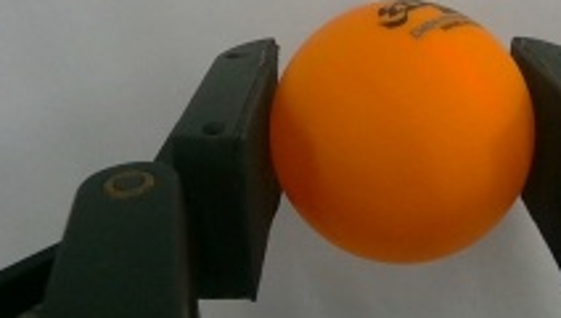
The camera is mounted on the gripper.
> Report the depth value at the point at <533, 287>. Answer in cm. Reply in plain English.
Seen from the camera, the point at <533, 287> lies at a depth of 12.9 cm.
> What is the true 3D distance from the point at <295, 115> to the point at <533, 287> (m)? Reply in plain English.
As the crow flies, the point at <295, 115> to the point at <533, 287> is 0.076 m.
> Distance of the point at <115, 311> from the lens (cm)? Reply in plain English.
The camera sees the point at <115, 311> at a depth of 5.8 cm.
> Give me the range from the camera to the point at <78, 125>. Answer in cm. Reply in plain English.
The estimated depth of the point at <78, 125> from the camera is 14.2 cm.
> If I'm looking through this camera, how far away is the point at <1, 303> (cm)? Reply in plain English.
The point at <1, 303> is at a depth of 7.3 cm.
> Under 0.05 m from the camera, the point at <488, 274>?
no
